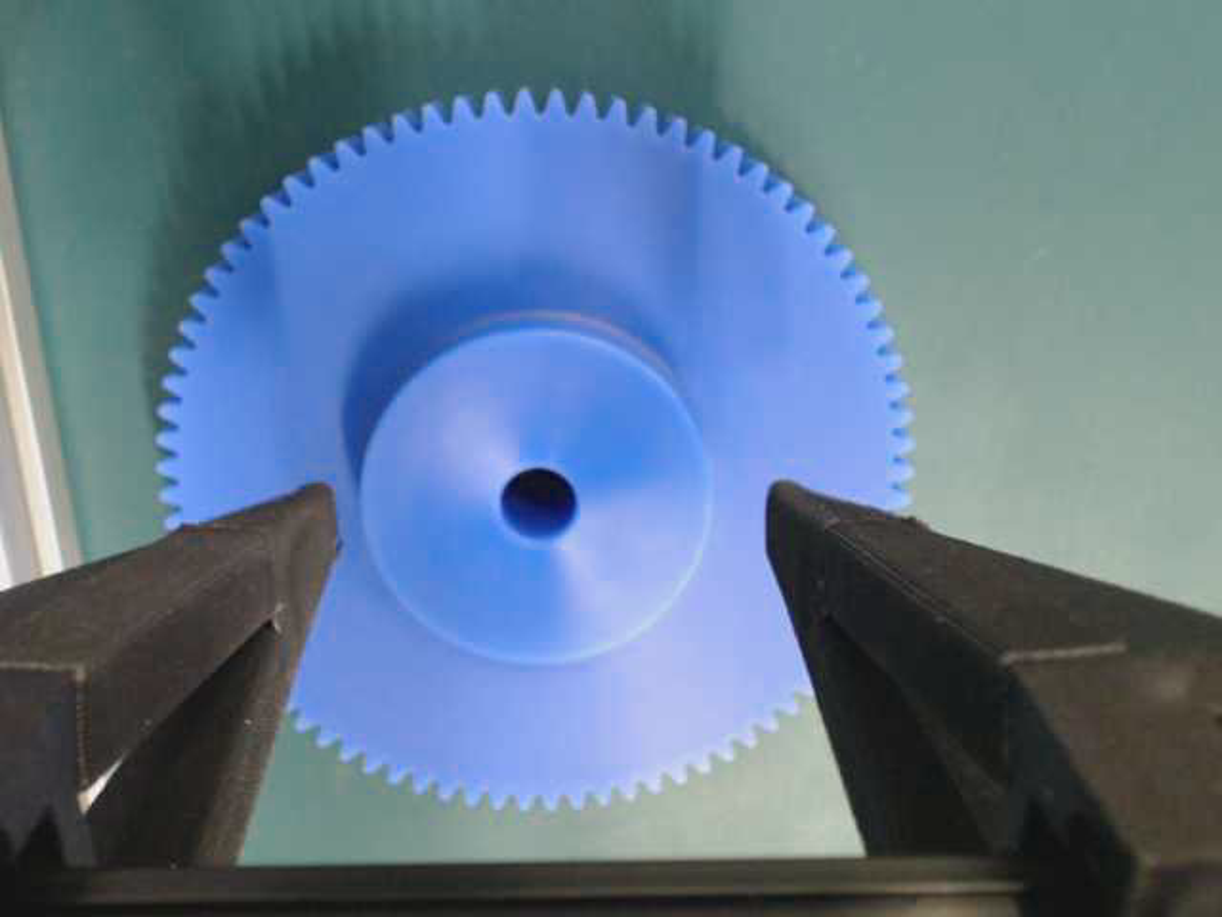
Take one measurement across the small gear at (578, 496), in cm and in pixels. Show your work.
True span ≈ 12.2 cm
Endpoints: (347, 139), (736, 740)
Apparent span = √((736 − 347)² + (740 − 139)²) = 716 px
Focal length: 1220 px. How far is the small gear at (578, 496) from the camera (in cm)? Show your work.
Distance = focal length × true span ÷ apparent span = 1220 × 12.2 ÷ 716 = 20.8 cm
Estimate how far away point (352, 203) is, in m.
0.188
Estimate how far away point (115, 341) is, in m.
0.206
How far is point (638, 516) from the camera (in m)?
0.195
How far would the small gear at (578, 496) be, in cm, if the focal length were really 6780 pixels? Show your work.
Distance = focal length × true span ÷ apparent span = 6780 × 12.2 ÷ 716 = 115.5 cm
